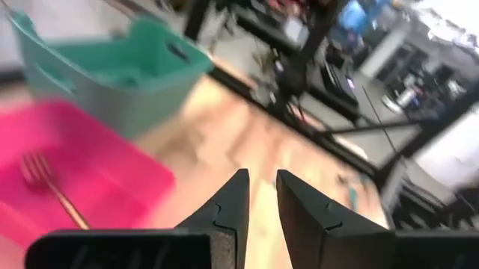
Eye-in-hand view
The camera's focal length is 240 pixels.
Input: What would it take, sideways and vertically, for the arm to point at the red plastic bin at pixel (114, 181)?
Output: left: 17.8 centimetres, down: 10.9 centimetres
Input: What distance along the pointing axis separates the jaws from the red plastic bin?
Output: 18.1 centimetres
